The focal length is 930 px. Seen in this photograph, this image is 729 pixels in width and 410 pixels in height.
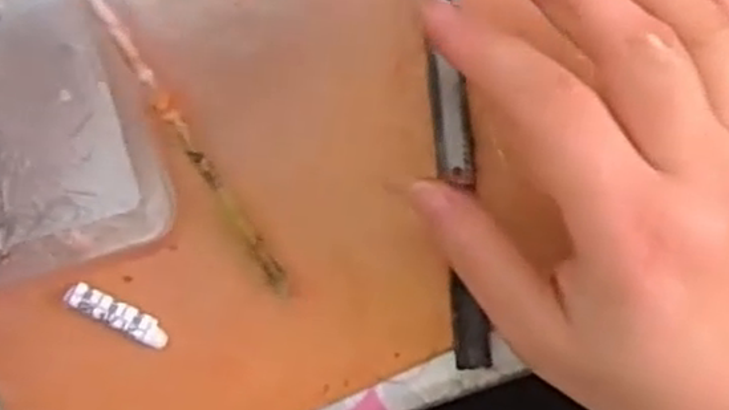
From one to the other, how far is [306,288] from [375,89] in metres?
0.069

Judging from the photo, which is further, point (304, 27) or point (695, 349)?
point (304, 27)

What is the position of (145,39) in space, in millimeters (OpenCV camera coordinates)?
(-71, -54, 300)

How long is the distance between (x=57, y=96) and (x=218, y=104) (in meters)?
0.055

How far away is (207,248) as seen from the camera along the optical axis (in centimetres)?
30.3

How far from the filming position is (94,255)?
0.308 meters

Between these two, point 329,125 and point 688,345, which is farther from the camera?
point 329,125

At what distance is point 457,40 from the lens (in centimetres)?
25.2

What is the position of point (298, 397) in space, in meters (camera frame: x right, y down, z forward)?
(-0.023, 0.066, 0.312)

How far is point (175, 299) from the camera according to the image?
0.310 metres

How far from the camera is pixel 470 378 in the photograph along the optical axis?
1.029ft

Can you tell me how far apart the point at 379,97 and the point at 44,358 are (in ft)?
0.473

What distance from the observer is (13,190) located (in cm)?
30.7

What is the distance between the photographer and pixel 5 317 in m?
0.310

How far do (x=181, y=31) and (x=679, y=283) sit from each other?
170 mm

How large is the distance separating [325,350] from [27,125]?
0.414 ft

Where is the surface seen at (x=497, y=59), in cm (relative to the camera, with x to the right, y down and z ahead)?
(3.4, -3.8, 24.9)

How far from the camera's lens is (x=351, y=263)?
1.004 ft

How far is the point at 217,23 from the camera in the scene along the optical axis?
30.4cm

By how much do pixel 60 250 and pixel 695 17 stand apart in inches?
8.14

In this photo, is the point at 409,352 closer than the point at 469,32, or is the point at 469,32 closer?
the point at 469,32
